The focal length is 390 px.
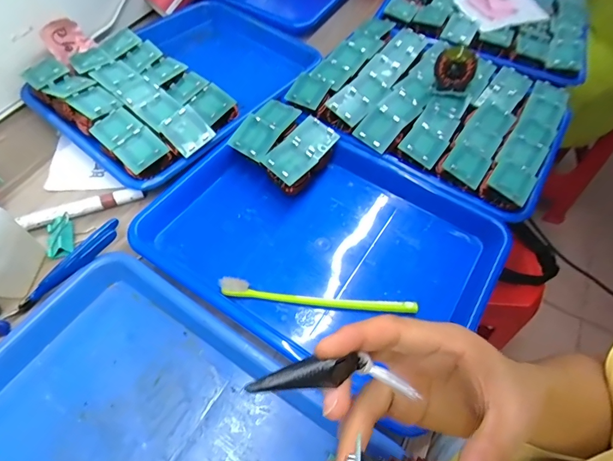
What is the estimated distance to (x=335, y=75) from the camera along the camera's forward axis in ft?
1.70

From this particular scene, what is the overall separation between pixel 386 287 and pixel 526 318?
0.43 meters

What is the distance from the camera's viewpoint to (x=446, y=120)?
483 millimetres

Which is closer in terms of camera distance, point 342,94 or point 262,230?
point 262,230

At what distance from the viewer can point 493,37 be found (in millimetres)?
622

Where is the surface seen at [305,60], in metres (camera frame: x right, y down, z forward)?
(-0.002, -0.249, 0.573)

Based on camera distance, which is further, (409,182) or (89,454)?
(409,182)

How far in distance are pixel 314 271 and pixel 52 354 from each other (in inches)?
9.61

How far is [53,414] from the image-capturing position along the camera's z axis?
0.31 m

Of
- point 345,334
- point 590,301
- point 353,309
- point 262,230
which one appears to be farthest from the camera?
point 590,301

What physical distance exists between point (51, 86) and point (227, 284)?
0.33 meters

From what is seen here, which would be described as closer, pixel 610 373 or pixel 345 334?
pixel 345 334

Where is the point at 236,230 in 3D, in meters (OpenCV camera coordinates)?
(-0.075, 0.000, 0.421)

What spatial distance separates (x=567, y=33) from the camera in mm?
622

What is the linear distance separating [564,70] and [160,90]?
1.878 feet

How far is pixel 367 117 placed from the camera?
463mm

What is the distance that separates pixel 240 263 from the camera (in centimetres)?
39.4

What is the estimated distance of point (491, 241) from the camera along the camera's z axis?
0.42 m

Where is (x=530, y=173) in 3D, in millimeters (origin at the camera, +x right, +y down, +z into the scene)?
(247, -62, 428)

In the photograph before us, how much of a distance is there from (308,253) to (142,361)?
0.605ft

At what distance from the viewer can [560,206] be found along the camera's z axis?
139.7cm

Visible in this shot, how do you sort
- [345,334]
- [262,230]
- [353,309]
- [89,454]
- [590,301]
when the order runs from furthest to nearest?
[590,301] > [262,230] > [353,309] > [89,454] > [345,334]

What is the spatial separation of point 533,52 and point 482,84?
180mm
